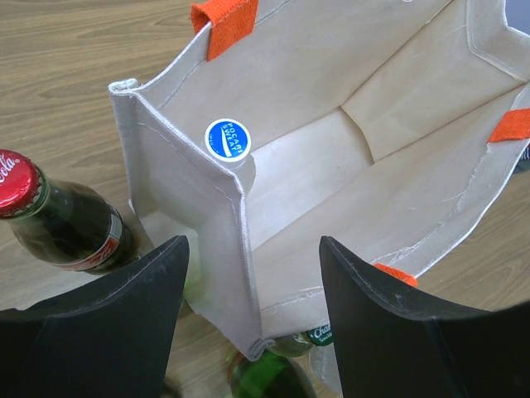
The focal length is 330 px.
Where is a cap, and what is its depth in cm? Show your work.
Location: (19, 174)
Opposite edges: (20, 154), (20, 210)
Size in the image = 210 - 154 = 56 px
Actual size: about 2.3 cm
Depth = focal length * actual size / size in the image = 330 * 2.3 / 56 = 13.6 cm
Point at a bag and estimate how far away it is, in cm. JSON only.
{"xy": [373, 104], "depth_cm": 41.3}
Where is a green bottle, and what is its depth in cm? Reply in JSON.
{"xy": [275, 376], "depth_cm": 27.1}
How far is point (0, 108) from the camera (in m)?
0.358
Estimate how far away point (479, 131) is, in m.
0.271
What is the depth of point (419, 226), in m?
0.227
